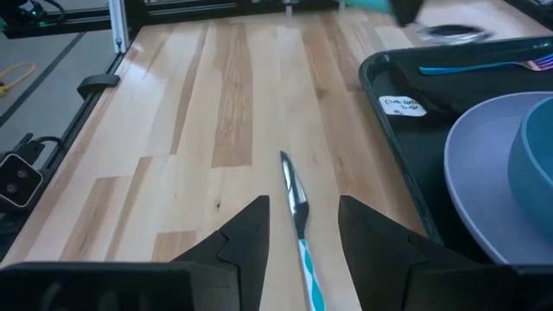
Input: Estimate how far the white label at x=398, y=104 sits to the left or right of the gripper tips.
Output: Right 13.3 cm
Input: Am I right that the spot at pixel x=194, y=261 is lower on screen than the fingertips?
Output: Yes
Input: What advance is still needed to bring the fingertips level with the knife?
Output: 14.7 cm
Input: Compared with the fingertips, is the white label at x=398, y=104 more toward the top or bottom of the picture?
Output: Top
